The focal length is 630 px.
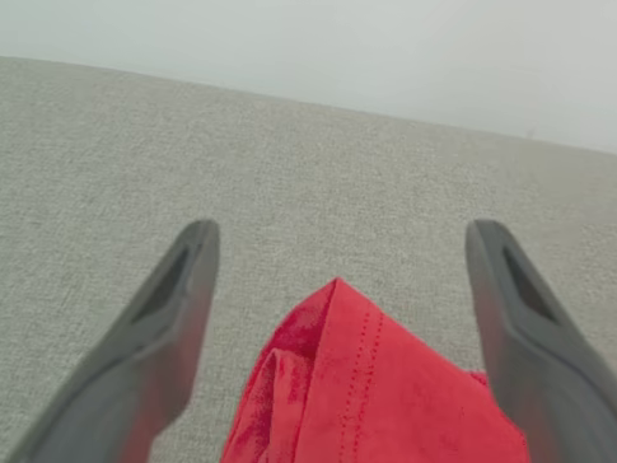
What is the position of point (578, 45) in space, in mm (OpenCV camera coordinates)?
(242, -167, 541)

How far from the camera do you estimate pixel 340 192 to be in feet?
1.049

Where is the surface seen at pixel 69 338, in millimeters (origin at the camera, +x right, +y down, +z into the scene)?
(-85, 38, 229)

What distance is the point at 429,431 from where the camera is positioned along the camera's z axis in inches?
7.26

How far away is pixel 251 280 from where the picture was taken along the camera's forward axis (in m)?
0.260

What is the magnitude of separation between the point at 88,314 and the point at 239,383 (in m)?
0.064

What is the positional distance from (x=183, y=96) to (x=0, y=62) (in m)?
0.130

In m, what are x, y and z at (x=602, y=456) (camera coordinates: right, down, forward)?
(0.030, 0.023, 0.065)

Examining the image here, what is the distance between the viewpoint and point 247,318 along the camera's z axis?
9.63 inches

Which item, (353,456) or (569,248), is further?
(569,248)

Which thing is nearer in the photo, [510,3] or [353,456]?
[353,456]

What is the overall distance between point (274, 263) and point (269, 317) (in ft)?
0.106

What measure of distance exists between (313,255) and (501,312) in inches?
7.72

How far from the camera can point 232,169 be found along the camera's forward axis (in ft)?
1.070

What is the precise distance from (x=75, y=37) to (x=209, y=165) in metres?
0.324

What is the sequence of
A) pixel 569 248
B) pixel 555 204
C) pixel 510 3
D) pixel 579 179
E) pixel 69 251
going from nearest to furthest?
pixel 69 251 < pixel 569 248 < pixel 555 204 < pixel 579 179 < pixel 510 3

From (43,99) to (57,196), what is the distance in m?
0.106

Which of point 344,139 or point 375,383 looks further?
point 344,139

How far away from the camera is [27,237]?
0.884ft

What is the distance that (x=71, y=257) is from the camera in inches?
10.30

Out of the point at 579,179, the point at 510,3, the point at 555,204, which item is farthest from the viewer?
the point at 510,3

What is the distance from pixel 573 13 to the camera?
1.722 ft

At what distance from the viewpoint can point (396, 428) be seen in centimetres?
18.5
